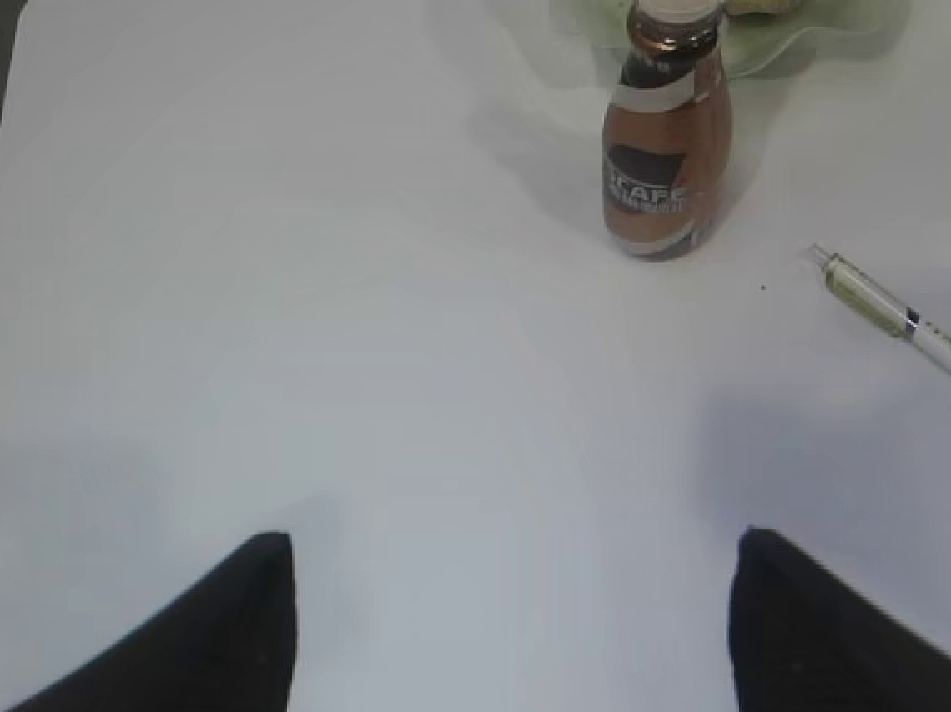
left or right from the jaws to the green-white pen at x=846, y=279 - Right.
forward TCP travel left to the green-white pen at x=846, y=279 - 11.6 in.
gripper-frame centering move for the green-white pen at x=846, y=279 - Right 6.6 in; down 1.2 in.
